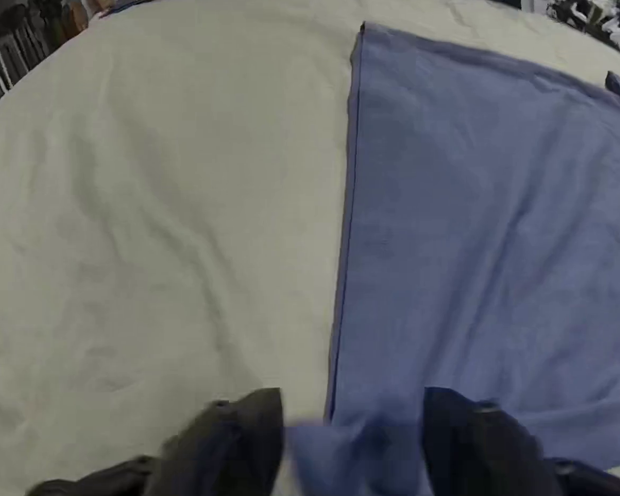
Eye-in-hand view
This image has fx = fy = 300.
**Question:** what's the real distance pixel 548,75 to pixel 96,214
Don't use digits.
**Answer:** Fifty-three centimetres

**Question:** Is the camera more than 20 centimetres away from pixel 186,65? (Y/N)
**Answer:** Y

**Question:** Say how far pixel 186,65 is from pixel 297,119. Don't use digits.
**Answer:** Eighteen centimetres

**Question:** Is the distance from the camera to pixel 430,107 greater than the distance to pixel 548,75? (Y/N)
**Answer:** N

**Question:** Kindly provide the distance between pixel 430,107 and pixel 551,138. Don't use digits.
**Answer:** Fourteen centimetres

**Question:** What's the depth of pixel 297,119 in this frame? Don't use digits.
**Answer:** Twenty-three centimetres

